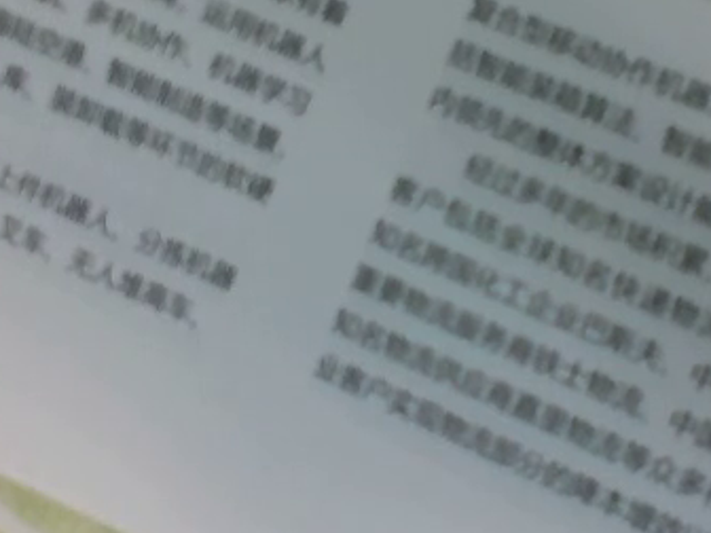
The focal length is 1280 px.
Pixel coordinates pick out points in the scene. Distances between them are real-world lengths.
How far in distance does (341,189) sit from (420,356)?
20 mm

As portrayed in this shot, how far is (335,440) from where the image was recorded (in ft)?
0.457

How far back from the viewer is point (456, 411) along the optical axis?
0.444 feet

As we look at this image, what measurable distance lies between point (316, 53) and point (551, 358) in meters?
0.042

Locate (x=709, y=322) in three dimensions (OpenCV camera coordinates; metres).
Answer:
(0.036, 0.006, 0.129)

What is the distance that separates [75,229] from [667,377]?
6.7cm

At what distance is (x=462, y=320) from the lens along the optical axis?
0.135 meters

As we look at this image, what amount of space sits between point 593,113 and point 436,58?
1.8 cm

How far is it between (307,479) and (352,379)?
0.039 feet

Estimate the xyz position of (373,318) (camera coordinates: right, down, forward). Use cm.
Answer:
(0.2, 0.6, 13.8)

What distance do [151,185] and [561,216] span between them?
0.150 feet

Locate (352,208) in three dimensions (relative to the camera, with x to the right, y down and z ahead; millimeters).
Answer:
(0, -6, 139)

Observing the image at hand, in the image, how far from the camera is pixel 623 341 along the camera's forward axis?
131 mm

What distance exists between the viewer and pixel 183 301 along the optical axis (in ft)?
0.472

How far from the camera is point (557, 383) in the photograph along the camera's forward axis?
0.133 metres

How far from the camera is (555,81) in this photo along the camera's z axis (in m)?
0.134

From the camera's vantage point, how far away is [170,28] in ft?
0.476

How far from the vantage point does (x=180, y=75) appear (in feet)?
0.474
